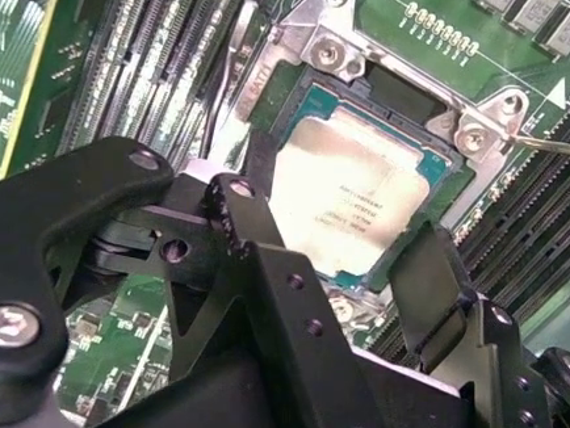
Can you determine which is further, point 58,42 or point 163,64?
point 163,64

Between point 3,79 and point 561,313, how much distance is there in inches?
7.51

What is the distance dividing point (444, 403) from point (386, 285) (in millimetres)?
88

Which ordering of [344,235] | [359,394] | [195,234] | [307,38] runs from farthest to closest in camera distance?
1. [344,235]
2. [307,38]
3. [195,234]
4. [359,394]

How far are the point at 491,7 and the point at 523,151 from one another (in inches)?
1.73

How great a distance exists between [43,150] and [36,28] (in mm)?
32

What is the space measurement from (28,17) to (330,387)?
12.7cm

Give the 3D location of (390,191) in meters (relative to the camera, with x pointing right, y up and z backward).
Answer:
(0.030, 0.007, -0.148)

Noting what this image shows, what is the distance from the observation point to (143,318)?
0.19m

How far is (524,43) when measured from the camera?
13.4cm

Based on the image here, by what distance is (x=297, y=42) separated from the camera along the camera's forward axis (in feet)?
0.45

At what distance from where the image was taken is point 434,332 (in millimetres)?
120

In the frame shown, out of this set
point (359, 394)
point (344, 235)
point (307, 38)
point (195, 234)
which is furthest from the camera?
point (344, 235)

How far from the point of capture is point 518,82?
5.47 inches

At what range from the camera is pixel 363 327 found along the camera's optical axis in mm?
181

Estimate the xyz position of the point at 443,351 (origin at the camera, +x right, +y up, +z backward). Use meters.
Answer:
(0.035, -0.030, -0.112)

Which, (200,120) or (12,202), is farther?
(200,120)

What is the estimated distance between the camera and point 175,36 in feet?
0.45

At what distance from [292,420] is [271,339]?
0.042 feet

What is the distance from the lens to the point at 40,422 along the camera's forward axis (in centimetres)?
6.2

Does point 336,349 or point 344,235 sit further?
point 344,235

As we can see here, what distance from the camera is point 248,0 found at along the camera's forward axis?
0.437 ft

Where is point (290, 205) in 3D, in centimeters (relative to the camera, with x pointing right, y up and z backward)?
(0.2, 0.2, -15.3)
